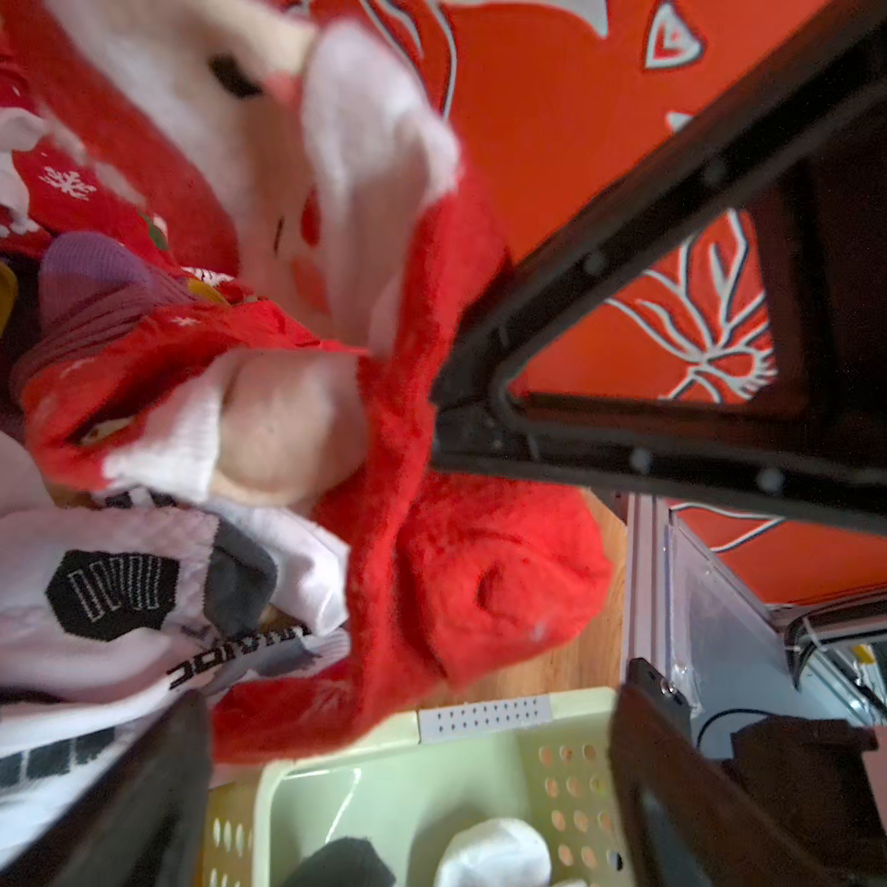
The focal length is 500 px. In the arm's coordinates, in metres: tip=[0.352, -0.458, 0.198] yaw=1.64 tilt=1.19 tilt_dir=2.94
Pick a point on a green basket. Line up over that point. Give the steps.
Green basket: at (449, 768)
Spot straight below the gripper: (405, 710)
Gap right in the image ≈ 0.140 m
Gap up in the image ≈ 0.006 m (measured in the arm's xy plane; from this camera angle, the point appears below the landing spot)
Image right, in the arm's axes = (cos(yaw), sin(yaw)) = (cos(1.64), sin(1.64)) = (-0.069, 0.998)
Image up, in the arm's axes = (-sin(yaw), cos(yaw)) = (-0.998, -0.069)
Move = gap right × image right + gap up × image up = 0.140 × (-0.069, 0.998) + 0.006 × (-0.998, -0.069) = (-0.016, 0.139) m
Target = tip + move = (0.352, -0.458) + (-0.016, 0.139) = (0.336, -0.319) m
Length of the move = √((-0.016)² + 0.139²) = 0.140 m
Lined up before the move (within 0.02 m)? 0.140 ≥ 0.02, so no
